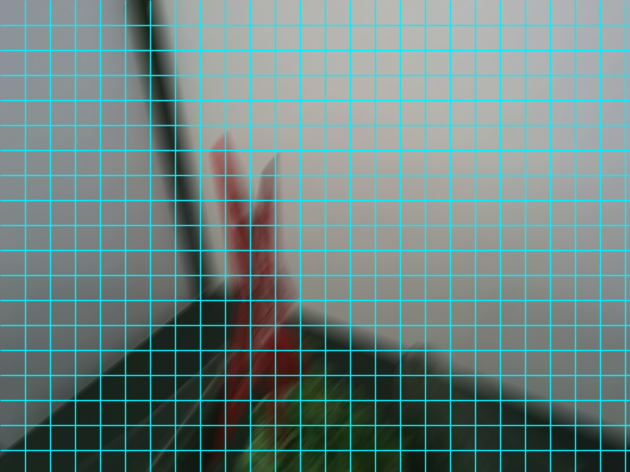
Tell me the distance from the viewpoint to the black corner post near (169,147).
79.0 cm
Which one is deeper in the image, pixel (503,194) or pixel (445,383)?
pixel (503,194)
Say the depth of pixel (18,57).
54.4 cm
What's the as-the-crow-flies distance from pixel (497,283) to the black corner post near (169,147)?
66.2 cm
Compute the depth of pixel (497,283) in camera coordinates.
58.6 cm
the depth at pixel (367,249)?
68.3 cm
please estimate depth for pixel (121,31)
66.3 cm
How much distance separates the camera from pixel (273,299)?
12.3 cm
